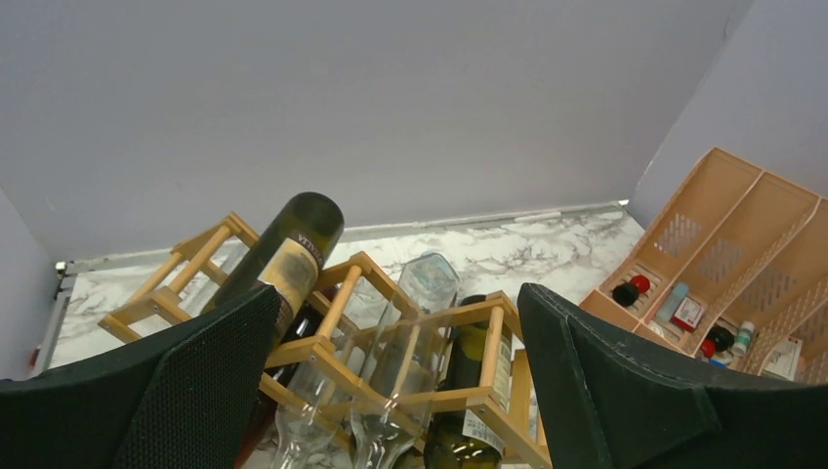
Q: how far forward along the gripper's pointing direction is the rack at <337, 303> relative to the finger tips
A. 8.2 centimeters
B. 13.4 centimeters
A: B.
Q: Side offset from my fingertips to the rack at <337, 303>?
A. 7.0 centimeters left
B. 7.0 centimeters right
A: A.
